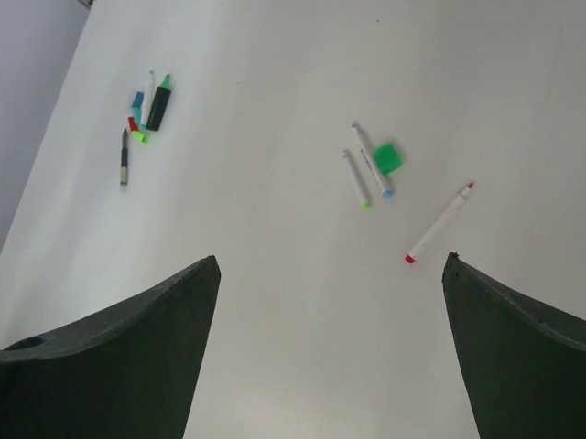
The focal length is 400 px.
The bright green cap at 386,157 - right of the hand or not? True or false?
true
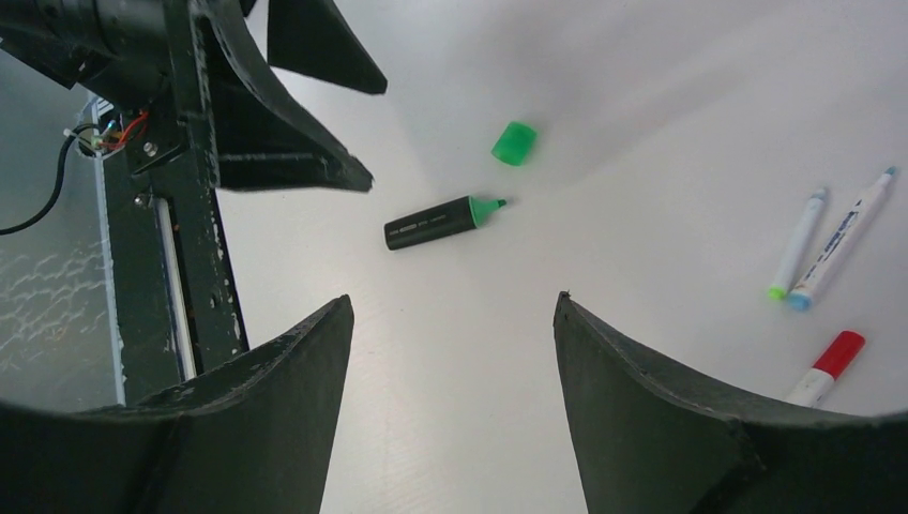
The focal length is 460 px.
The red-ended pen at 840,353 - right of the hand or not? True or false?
true
